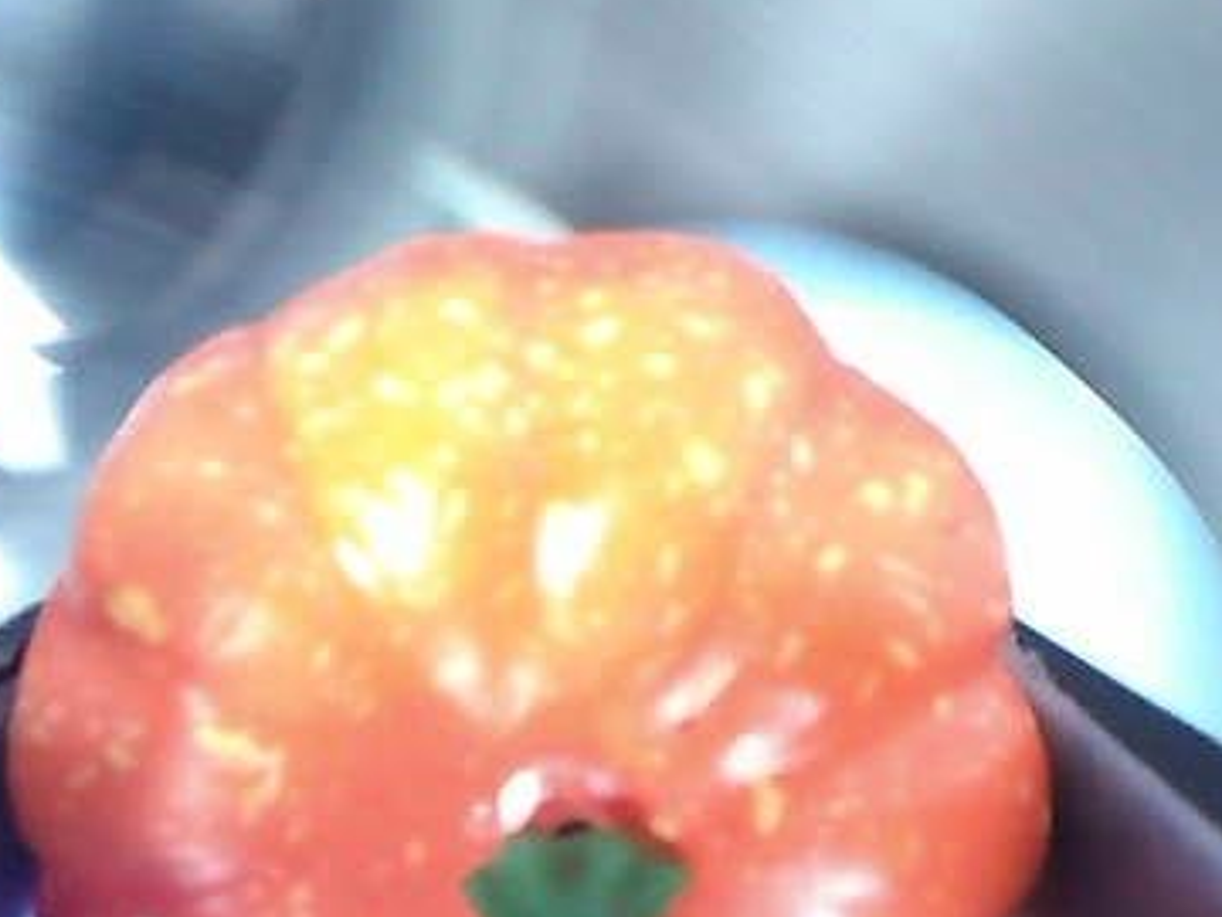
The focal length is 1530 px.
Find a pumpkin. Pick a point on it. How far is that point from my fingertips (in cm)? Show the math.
Where the fingertips would meet: at (518, 643), depth ≈ 13.4 cm
Pumpkin: at (531, 660), depth ≈ 8.8 cm
Forward = object depth − fingertip depth = 8.8 − 13.4 = -4.6 cm
Right of the fingertips ≈ 0.1 cm
Down from the fingertips ≈ -0.8 cm
Distance = √(forward² + right² + down²) = √((-4.6)² + 0.1² + (-0.8)²) = 4.7 cm
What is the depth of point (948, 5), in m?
0.370
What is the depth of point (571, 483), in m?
0.091
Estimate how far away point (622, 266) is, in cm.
10.5
